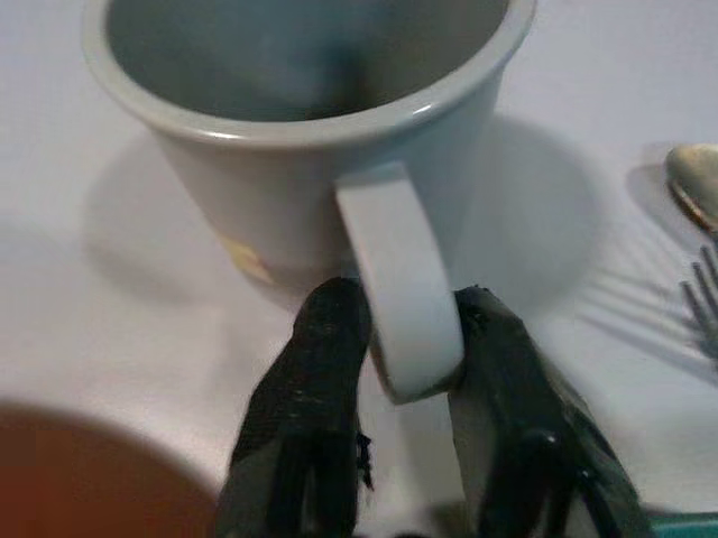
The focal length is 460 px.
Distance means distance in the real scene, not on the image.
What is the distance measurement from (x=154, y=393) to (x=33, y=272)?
0.069 m

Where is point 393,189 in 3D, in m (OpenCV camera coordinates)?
(0.005, -0.014, 0.078)

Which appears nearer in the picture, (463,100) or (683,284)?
(463,100)

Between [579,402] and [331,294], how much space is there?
0.041 meters

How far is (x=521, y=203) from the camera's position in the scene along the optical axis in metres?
0.164

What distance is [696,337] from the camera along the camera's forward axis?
0.137 meters

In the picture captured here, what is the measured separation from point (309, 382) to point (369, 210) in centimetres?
3.0

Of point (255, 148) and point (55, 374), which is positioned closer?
point (255, 148)

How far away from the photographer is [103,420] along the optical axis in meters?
0.135

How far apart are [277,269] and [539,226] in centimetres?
9.7

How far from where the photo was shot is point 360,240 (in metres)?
0.074

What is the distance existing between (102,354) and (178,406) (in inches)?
1.28

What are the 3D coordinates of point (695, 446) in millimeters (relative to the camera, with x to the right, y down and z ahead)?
(90, 48, 124)

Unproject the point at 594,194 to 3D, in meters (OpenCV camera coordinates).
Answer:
(0.083, -0.027, 0.163)

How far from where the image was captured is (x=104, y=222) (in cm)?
16.7

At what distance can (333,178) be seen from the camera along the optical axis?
7.8 cm

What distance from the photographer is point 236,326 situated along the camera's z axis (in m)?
0.143

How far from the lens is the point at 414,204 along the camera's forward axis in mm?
77

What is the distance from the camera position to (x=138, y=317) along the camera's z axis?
14.9 centimetres

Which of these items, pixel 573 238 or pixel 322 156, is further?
pixel 573 238

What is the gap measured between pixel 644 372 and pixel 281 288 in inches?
4.28
